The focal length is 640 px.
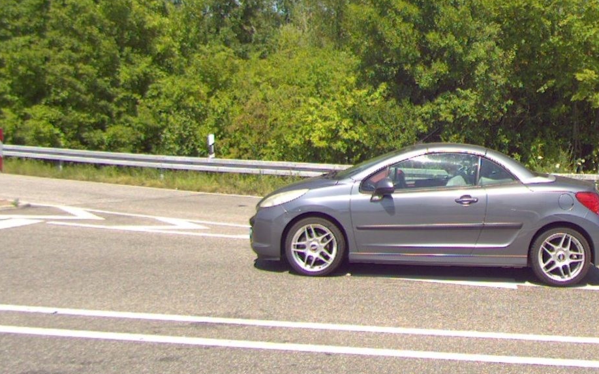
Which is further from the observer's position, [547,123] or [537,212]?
[547,123]

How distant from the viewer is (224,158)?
54.1ft

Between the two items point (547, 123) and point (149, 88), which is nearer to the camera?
point (547, 123)

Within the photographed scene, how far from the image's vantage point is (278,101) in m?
18.8

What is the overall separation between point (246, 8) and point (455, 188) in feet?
68.7

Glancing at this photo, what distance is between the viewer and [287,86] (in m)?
20.7

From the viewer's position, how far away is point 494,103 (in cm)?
1560

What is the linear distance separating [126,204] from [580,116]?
15.0m

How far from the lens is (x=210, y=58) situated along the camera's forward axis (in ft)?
69.2

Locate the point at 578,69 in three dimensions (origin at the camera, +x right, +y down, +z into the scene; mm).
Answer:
(6391, -2596, 13813)

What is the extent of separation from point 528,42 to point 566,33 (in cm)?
230

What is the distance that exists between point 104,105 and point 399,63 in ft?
32.2

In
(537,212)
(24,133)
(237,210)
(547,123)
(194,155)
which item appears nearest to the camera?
(537,212)

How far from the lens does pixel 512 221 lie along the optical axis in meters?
6.25

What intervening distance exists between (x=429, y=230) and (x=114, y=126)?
15.5 m

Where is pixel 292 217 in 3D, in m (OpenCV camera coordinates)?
(-0.05, 0.29, 6.73)

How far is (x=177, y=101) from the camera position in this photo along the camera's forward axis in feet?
64.1

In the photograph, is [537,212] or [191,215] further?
[191,215]

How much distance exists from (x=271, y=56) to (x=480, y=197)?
57.6ft

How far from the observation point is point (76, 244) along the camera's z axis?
878 centimetres

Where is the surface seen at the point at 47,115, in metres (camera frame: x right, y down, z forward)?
(-7.76, -2.22, 22.23)

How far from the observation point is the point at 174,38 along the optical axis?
21.3 meters

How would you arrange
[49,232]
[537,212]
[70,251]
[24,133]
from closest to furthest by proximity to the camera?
[537,212] < [70,251] < [49,232] < [24,133]
